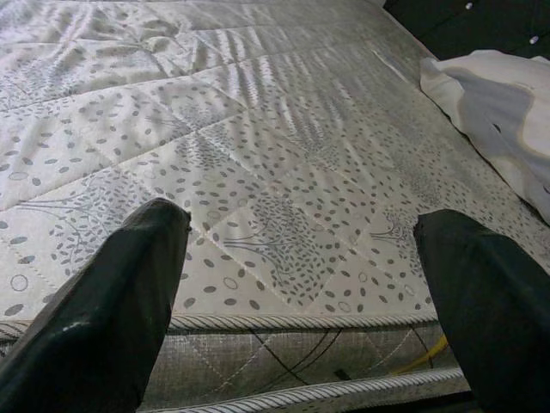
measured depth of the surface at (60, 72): 356 mm.
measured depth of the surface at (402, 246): 367 mm.
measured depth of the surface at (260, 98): 479 mm.
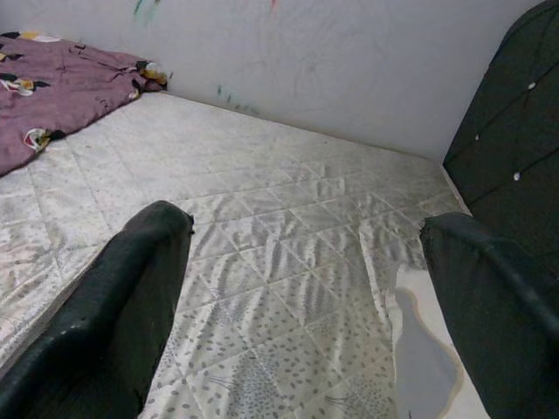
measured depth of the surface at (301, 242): 730 mm.
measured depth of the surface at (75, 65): 1182 mm.
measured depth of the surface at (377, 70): 1152 mm.
